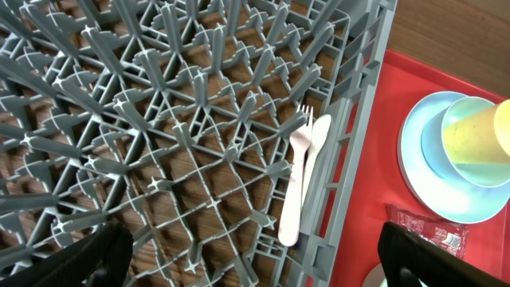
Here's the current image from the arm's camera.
Q: How far is the white fork at (296, 183) from my fingertips?
A: approximately 20.0 cm
